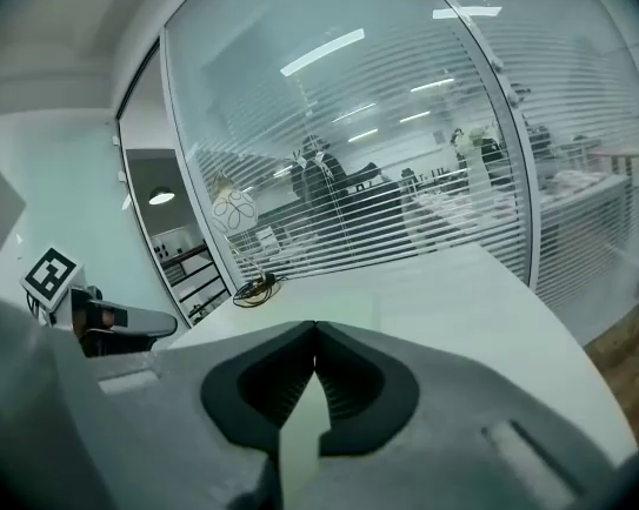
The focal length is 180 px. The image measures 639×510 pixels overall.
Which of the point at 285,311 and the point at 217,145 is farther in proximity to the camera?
the point at 217,145

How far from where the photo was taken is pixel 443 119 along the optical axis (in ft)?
1.007

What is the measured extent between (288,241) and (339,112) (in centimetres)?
41.3

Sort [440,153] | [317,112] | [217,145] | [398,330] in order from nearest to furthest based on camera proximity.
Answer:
1. [398,330]
2. [440,153]
3. [317,112]
4. [217,145]

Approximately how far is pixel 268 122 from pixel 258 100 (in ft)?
0.297

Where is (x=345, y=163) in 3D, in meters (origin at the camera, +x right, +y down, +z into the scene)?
(0.069, -0.241, 0.431)

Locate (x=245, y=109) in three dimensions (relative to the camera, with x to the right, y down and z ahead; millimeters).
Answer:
(-243, -464, 439)

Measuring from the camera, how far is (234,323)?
0.437m

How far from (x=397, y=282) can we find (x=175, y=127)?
3.303ft

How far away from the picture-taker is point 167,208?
2.629 metres

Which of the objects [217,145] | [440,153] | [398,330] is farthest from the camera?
[217,145]

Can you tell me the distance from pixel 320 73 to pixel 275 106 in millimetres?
161

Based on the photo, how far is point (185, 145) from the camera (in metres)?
0.553

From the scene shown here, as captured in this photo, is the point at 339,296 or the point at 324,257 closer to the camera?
the point at 339,296

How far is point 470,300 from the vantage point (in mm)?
229

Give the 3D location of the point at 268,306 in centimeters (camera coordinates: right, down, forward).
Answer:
(-13.8, 14.1, 47.4)

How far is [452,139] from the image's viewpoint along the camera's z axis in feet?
1.049

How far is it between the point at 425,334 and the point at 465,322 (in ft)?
0.195

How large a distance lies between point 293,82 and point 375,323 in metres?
0.632

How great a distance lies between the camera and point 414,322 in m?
0.248

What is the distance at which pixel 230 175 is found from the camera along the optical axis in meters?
0.549

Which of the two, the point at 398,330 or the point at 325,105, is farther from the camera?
the point at 325,105

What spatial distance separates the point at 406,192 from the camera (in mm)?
410
